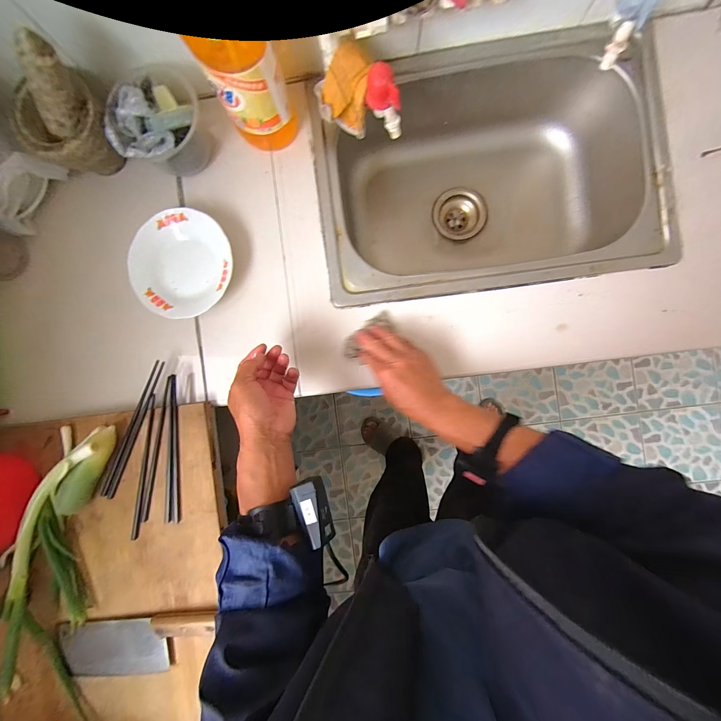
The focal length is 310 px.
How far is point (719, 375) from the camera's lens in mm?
1207

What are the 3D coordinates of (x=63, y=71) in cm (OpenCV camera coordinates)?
(-37.1, -36.2, 38.6)

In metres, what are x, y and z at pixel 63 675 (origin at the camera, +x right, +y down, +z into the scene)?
(-0.490, 0.521, 0.509)

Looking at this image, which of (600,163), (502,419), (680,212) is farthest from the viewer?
(600,163)

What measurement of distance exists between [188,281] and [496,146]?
0.638m

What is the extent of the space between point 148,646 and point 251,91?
0.838 m

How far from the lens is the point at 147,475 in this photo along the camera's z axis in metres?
0.503

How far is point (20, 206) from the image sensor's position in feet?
1.629

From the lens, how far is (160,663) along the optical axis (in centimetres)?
49.5

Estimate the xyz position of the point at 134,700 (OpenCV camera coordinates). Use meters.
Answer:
(-0.376, 0.564, 0.511)

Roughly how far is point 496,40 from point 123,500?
3.156 feet

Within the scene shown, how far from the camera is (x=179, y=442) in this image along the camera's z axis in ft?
1.653

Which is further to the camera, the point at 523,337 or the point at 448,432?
the point at 523,337

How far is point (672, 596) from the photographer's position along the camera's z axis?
164 mm

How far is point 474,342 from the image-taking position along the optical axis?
50.6cm

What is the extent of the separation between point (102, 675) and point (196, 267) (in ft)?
2.278

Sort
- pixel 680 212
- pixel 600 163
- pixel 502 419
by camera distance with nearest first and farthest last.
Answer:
pixel 502 419 < pixel 680 212 < pixel 600 163

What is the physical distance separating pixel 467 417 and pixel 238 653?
1.055 feet

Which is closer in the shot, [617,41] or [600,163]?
[617,41]

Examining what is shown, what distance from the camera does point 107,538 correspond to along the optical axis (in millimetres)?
508

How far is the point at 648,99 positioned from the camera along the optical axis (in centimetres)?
47.5

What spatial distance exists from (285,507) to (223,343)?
0.299 metres

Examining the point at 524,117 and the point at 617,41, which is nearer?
the point at 617,41
